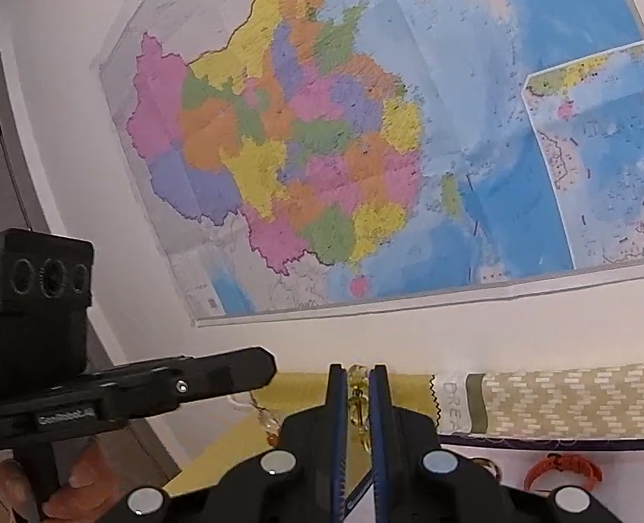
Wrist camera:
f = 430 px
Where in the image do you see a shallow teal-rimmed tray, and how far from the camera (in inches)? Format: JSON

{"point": null, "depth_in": null}

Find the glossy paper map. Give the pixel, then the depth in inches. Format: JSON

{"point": [385, 86], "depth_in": 16.6}

